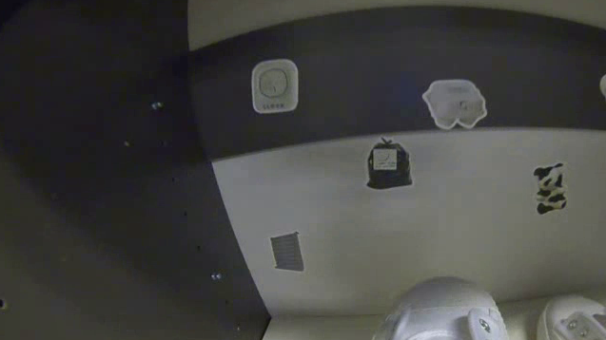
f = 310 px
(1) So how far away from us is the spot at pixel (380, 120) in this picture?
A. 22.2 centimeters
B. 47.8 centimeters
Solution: A
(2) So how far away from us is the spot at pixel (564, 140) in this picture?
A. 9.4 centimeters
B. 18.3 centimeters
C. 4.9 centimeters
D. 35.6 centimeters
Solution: B
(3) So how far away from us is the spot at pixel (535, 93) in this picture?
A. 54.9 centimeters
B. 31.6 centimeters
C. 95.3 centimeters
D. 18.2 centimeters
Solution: D
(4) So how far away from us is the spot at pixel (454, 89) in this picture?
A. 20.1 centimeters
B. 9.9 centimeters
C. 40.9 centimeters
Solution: A
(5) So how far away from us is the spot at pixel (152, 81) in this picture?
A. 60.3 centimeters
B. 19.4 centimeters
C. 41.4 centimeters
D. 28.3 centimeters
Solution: B
